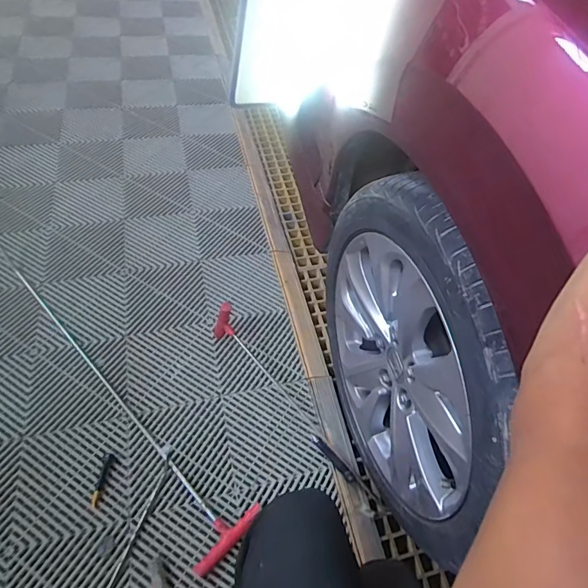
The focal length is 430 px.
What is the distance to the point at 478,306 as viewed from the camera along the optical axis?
0.459 meters

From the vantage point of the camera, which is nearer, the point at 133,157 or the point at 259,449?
the point at 259,449

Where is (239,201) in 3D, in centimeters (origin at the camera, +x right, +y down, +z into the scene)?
(-17.0, -28.8, 131.7)

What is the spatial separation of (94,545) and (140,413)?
23.4cm

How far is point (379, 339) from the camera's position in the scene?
2.532ft

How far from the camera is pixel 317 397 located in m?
0.976

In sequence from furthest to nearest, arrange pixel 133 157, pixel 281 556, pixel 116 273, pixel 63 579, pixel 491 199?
1. pixel 133 157
2. pixel 116 273
3. pixel 63 579
4. pixel 281 556
5. pixel 491 199

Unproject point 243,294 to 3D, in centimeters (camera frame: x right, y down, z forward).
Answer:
(-13.0, 0.0, 111.4)

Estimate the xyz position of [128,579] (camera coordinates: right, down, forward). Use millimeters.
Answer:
(-286, 492, 766)

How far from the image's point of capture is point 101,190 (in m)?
1.284

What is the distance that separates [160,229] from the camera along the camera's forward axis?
120.6 centimetres

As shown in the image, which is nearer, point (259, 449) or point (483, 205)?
point (483, 205)

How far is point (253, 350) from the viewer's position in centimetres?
100.5

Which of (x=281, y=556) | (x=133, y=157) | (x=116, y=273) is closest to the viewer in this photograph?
(x=281, y=556)

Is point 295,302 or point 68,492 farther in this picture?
point 295,302

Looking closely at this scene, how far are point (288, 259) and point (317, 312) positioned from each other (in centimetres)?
18.1

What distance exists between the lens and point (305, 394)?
97.2 centimetres

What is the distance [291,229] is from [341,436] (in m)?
0.635

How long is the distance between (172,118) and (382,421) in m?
1.279

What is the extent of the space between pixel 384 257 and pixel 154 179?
0.951 meters

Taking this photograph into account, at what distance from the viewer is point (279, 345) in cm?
103.6

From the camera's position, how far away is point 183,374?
0.973 m

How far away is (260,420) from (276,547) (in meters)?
0.361
